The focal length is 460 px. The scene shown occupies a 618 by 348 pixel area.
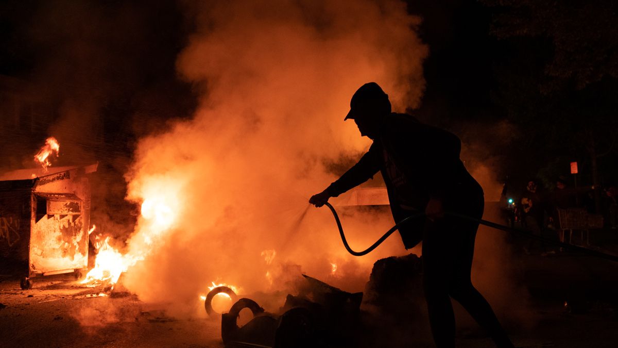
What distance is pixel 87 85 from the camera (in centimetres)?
1053

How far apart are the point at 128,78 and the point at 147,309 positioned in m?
7.31

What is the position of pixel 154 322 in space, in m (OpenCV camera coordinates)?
(-1.48, 1.42, 4.39)

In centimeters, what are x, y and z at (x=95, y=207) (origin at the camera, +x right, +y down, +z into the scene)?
(-466, 73, 999)

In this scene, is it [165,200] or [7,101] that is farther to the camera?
[7,101]

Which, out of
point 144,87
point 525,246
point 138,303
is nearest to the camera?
point 138,303

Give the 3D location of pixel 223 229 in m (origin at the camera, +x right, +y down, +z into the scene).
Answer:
(-1.10, 0.70, 5.85)

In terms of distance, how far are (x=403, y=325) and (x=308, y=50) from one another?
4544mm

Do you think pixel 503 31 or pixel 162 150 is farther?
pixel 503 31

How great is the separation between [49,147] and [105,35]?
2.63m

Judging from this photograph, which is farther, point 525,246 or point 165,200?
point 525,246

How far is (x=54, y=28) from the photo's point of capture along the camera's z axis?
952 centimetres

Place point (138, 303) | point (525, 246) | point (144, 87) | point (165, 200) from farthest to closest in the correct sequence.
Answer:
point (144, 87)
point (525, 246)
point (165, 200)
point (138, 303)

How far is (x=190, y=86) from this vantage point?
794 centimetres

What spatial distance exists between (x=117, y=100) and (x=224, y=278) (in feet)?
23.7

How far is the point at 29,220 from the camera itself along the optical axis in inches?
274

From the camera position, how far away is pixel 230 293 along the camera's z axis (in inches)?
178

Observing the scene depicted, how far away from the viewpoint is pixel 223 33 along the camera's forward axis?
7.03m

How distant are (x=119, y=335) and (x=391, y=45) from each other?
5.73 metres

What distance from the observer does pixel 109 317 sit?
4551 mm

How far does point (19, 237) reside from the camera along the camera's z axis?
7.86m

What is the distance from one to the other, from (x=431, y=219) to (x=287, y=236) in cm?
368

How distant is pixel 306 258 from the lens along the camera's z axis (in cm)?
621
